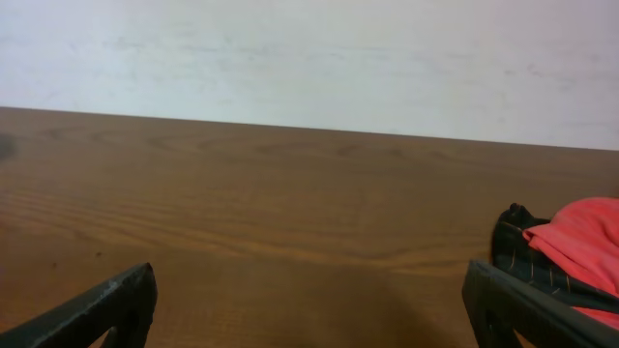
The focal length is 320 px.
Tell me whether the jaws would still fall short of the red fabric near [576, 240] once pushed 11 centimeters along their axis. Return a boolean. true
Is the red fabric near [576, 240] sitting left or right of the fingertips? right
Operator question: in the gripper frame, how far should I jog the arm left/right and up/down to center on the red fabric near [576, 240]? right by 27.9 centimeters; down by 12.6 centimeters
